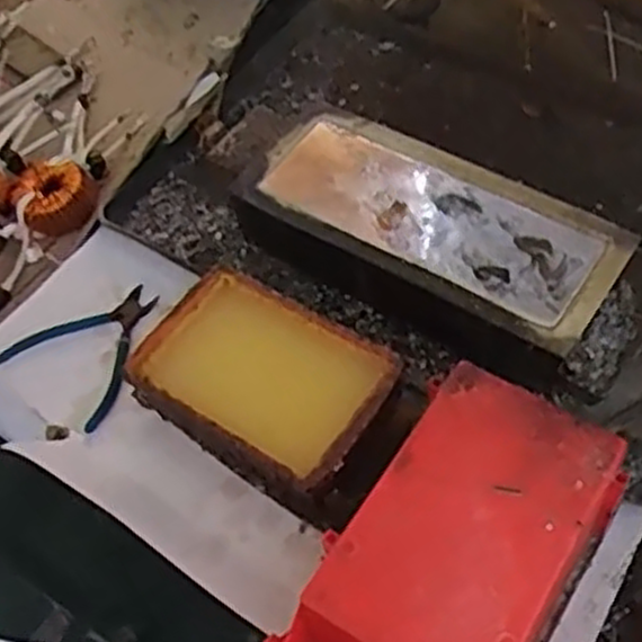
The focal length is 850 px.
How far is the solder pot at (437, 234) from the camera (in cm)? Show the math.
Edge pixels: (256, 162), (598, 311)
True span ≈ 34.1 cm
Span in the image = √((598 − 256)² + (311 − 162)²) = 373 px
Distance = focal length × true span ÷ span in the image = 850 × 34.1 ÷ 373 = 77.7 cm
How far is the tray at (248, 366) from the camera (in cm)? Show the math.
Edge pixels: (165, 318), (361, 433)
True span ≈ 19.1 cm
Span in the image = √((361 − 165)² + (433 − 318)²) = 227 px
Distance = focal length × true span ÷ span in the image = 850 × 19.1 ÷ 227 = 71.5 cm
